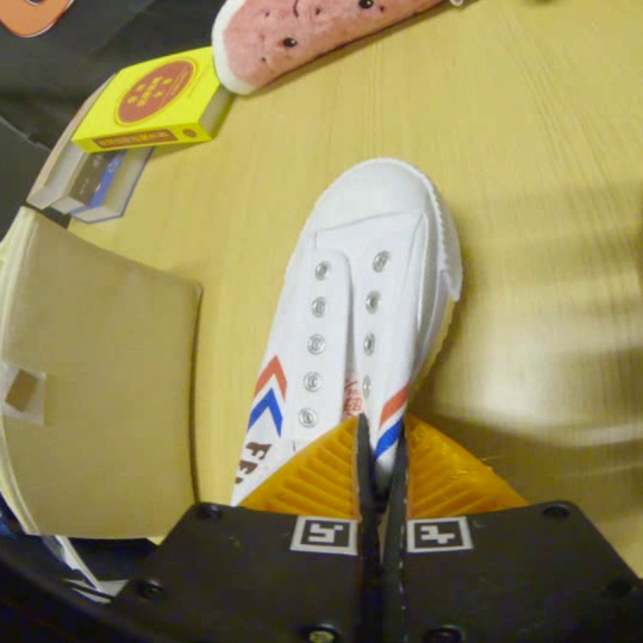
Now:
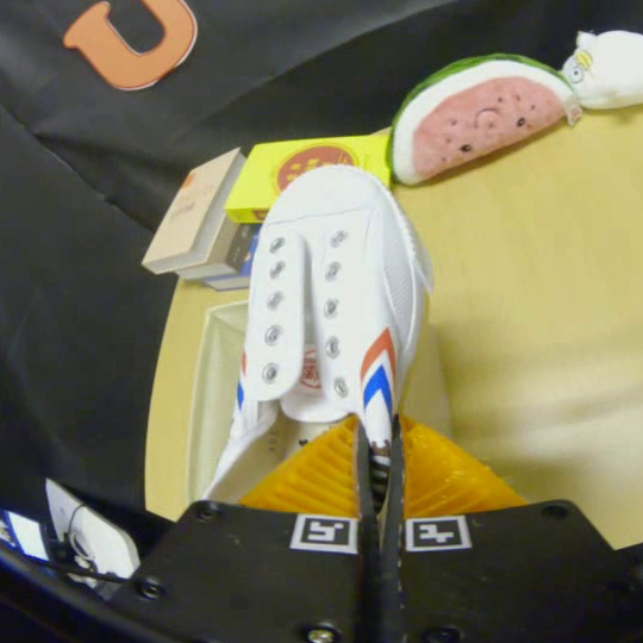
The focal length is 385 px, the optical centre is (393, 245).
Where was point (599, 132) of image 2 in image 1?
[503, 16]
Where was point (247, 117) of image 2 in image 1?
[133, 42]
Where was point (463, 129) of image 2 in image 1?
[279, 19]
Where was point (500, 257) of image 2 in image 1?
[288, 193]
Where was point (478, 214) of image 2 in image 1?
[291, 132]
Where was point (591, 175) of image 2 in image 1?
[459, 71]
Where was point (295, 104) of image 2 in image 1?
[178, 22]
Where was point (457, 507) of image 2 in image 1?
on the gripper
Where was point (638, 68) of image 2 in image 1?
out of view
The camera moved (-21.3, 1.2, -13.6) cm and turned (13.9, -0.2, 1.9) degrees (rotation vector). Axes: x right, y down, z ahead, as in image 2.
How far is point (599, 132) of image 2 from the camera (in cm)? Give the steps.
Match in image 1: (503, 16)
Lens distortion: too large to triangulate
Estimated depth: about 49.8 cm
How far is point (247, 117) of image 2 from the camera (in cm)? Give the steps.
Match in image 1: (133, 42)
Lens distortion: too large to triangulate
Estimated depth: about 77.2 cm
